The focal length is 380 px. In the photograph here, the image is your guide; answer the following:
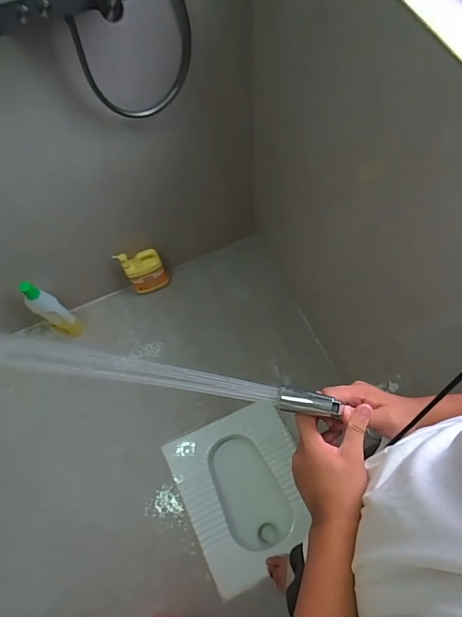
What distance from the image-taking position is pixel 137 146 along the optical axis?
121.1 centimetres

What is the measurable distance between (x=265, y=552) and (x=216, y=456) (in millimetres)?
409

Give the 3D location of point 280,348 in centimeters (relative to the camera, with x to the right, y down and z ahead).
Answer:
(22.3, 20.0, 158.8)

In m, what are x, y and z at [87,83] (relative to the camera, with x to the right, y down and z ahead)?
(-0.316, -0.487, 0.986)

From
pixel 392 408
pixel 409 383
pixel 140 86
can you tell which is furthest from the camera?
pixel 409 383

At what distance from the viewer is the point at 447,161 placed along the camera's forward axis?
1.291m

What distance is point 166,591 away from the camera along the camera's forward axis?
4.044 ft

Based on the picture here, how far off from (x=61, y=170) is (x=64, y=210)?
0.487ft

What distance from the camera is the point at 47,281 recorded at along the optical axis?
144.8 cm

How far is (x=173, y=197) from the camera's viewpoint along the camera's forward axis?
4.664ft

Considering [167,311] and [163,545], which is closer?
[163,545]

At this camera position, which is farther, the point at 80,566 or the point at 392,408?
the point at 80,566

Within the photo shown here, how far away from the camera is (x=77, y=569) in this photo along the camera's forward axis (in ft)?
4.040

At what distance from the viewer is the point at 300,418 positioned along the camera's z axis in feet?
1.383

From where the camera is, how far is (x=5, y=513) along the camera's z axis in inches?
49.08

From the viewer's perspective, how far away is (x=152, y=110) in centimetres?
112.0

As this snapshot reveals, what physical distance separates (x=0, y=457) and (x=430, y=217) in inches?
67.42

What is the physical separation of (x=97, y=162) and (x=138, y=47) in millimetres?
352

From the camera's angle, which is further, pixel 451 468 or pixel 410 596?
pixel 451 468

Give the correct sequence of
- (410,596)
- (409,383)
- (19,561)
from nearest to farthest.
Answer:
(410,596) < (19,561) < (409,383)

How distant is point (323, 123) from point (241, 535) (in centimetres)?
152.2

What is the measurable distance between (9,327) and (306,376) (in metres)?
1.156

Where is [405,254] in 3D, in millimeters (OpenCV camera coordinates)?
(678, -178, 1444)
